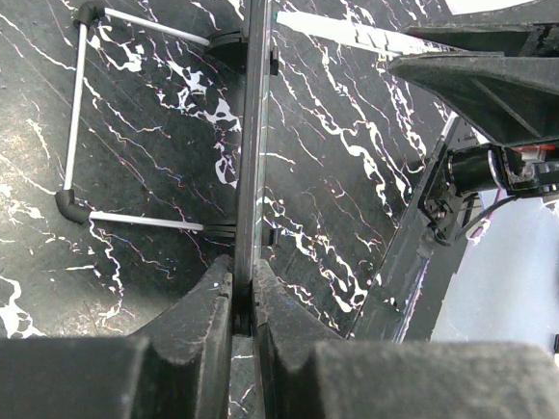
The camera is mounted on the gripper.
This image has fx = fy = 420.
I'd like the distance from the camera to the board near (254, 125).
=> 0.130 meters
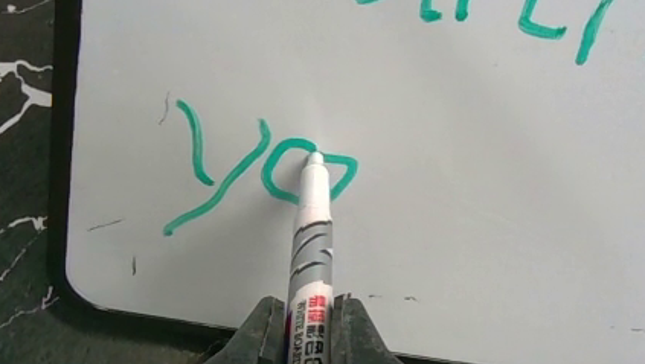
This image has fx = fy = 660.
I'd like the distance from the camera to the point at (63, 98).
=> 0.183 meters
